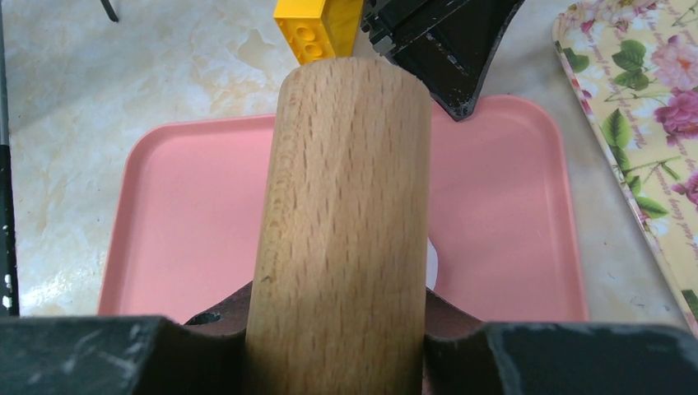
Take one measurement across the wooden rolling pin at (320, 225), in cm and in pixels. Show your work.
Actual span ~ 3.1 cm
Edges: (263, 224), (427, 229)
Span in the image = sqrt((427 - 263)**2 + (229 - 224)**2) = 164 px
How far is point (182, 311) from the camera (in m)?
0.244
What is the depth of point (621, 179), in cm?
19.8
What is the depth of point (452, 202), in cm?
22.7
